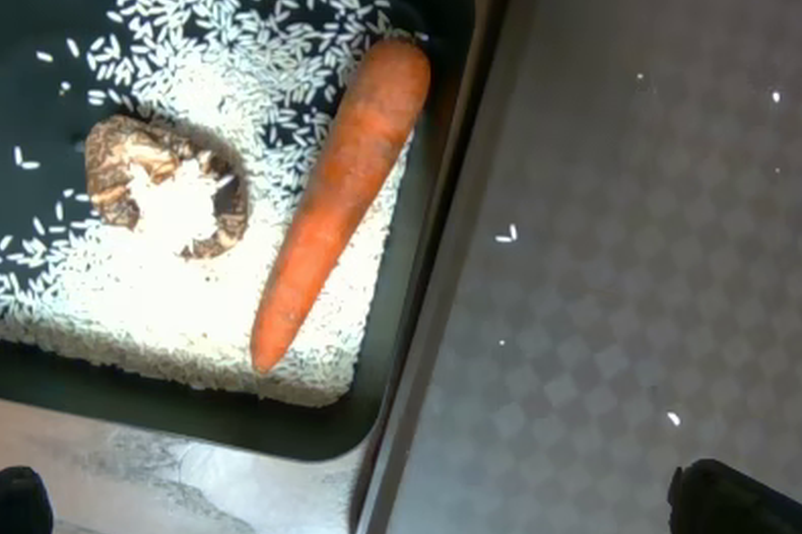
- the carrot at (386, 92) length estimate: 0.13 m
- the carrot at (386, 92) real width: 0.02 m
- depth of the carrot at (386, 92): 0.23 m
